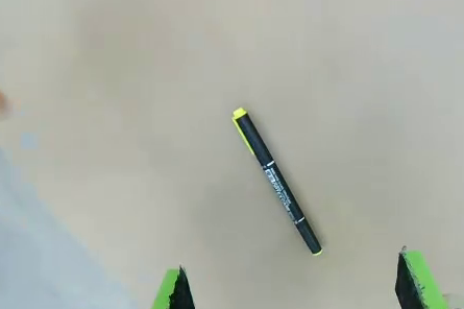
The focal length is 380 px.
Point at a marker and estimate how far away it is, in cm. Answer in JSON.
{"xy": [242, 120], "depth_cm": 28.4}
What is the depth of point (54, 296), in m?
1.468
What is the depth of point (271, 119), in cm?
29.1
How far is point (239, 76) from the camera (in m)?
0.287
